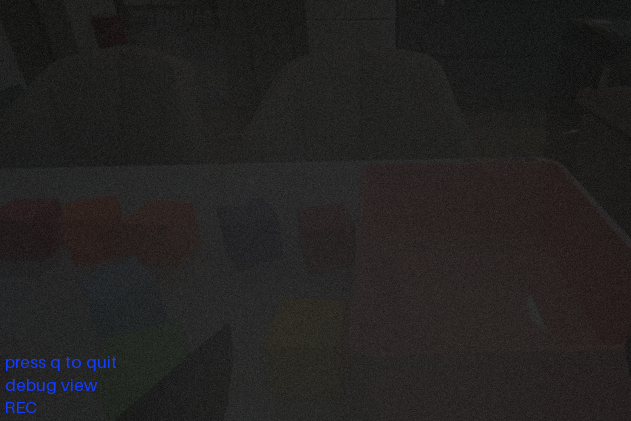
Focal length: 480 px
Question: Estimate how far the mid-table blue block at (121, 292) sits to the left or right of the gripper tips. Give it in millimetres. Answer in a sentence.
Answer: The sideways correction needed to align the end effector with the mid-table blue block at (121, 292) is 241 millimetres left.

